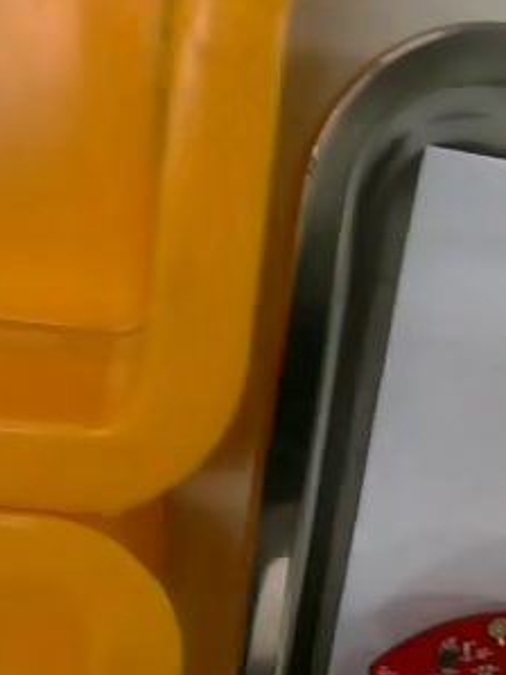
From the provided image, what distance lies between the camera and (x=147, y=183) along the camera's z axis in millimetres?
205

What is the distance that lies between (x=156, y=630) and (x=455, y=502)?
96 mm

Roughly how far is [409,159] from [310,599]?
0.110 m

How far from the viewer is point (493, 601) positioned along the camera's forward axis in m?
0.225

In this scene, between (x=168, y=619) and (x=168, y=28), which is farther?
(x=168, y=28)

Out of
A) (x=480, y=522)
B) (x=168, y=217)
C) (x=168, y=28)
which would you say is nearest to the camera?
(x=168, y=217)

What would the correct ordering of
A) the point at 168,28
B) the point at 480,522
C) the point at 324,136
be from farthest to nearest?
the point at 480,522
the point at 168,28
the point at 324,136

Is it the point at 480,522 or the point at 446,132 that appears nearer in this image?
the point at 446,132

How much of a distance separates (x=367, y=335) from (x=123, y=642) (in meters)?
0.093

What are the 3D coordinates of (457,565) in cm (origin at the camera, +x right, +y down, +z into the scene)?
(5.3, 5.9, 22.3)

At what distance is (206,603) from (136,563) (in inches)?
2.97

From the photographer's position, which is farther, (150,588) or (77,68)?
(77,68)

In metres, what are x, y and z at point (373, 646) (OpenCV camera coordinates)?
(0.032, 0.081, 0.225)

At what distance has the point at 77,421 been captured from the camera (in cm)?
15.0

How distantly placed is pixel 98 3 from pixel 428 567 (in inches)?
6.02

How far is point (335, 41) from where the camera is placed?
204 mm

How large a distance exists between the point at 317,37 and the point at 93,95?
0.166ft

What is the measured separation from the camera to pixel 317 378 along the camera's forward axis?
0.187 metres

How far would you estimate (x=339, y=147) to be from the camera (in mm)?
178

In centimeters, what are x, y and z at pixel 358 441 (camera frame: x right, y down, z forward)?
(2.6, 2.6, 21.5)

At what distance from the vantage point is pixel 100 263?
20.7 cm

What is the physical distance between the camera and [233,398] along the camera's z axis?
14.7cm

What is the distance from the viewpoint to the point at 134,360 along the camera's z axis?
149mm
